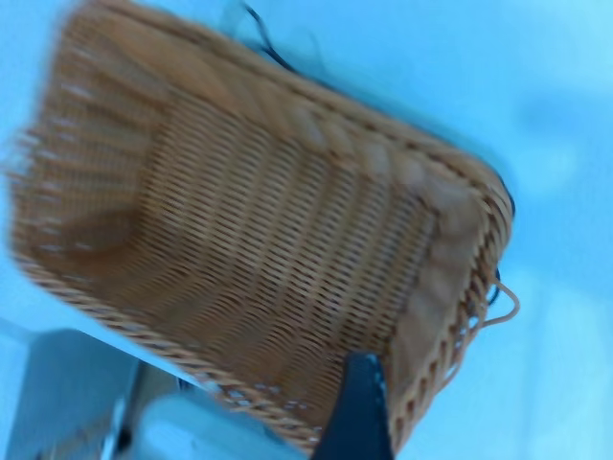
nearer of the brown basket at (267,231) and the spot at (77,37):
The spot at (77,37).
nearer of the spot at (189,282) and the spot at (442,86):
The spot at (442,86).
nearer of the spot at (220,222) and the spot at (525,115):
The spot at (525,115).
distance from camera to the spot at (572,172):
0.385 m.
distance camera to the spot at (338,173):
0.429 m.
the spot at (572,172) ↔ the spot at (77,37) distance:
0.340 m.
